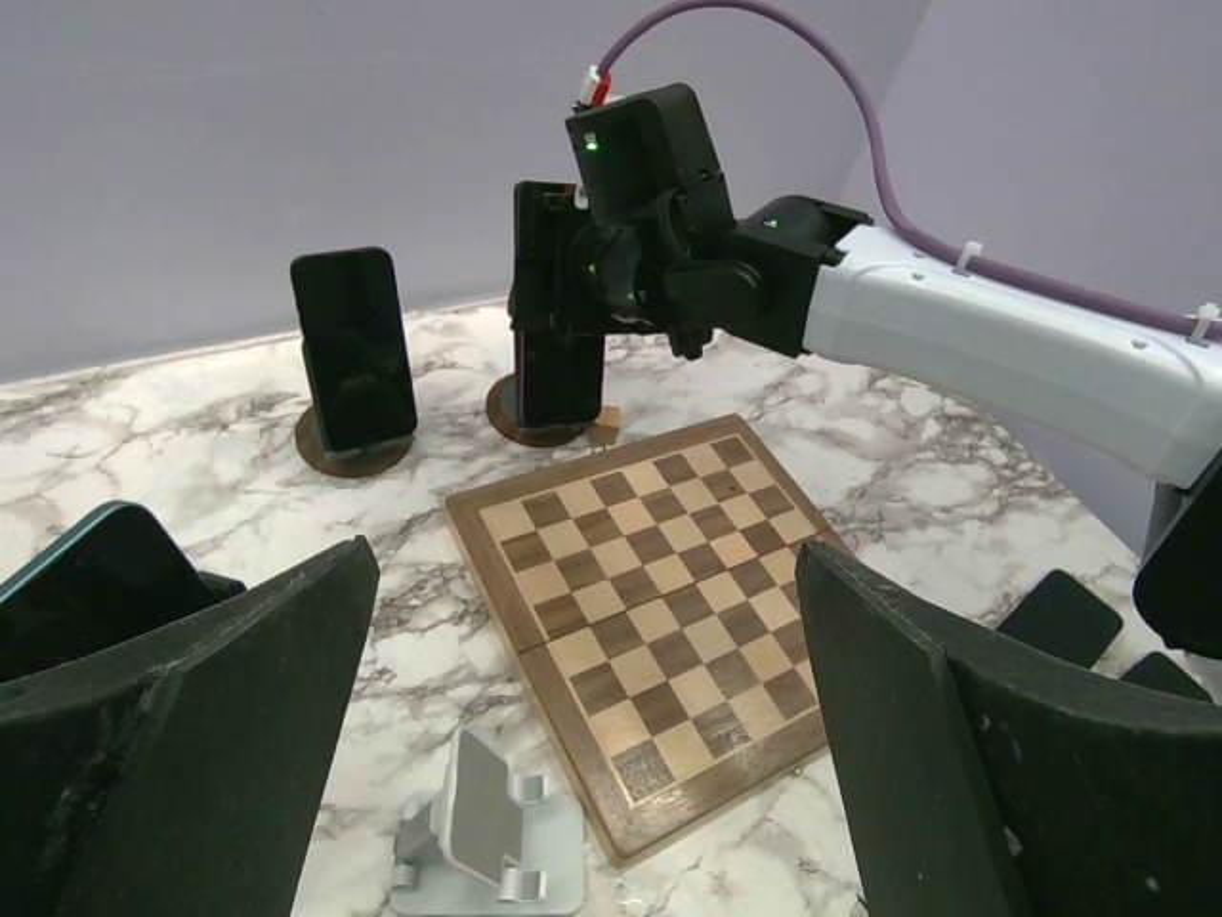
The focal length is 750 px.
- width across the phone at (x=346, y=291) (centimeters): 7
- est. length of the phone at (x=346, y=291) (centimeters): 15
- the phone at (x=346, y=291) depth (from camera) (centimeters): 53
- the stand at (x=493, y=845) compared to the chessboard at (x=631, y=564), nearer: stand
